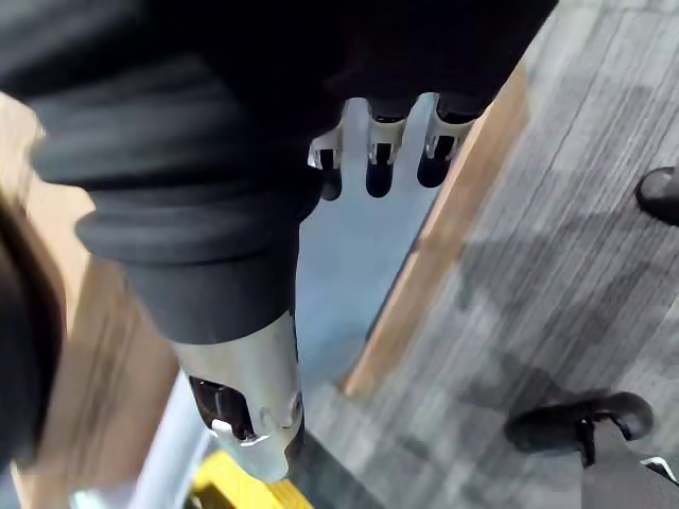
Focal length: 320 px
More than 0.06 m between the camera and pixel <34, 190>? Yes.
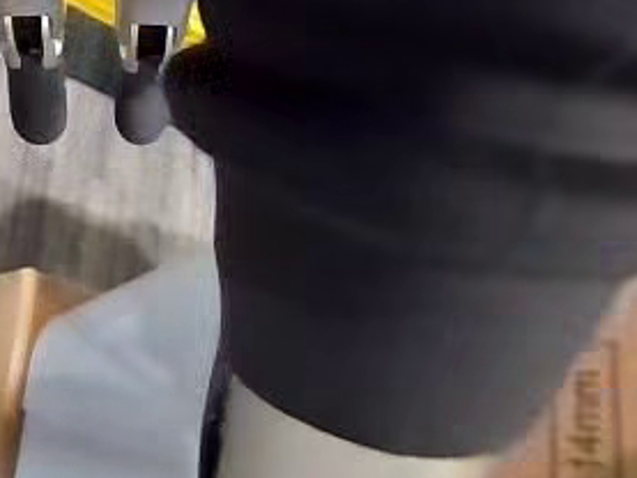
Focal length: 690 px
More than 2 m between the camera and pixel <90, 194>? No.
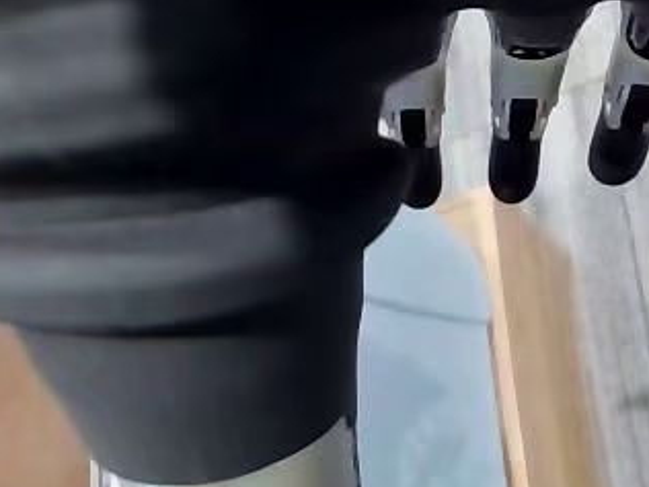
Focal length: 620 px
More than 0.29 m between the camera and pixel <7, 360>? No.
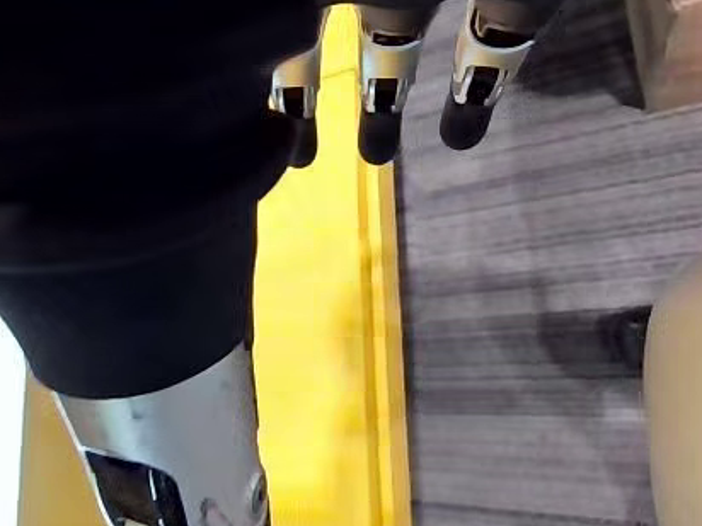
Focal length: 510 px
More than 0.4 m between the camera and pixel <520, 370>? Yes.
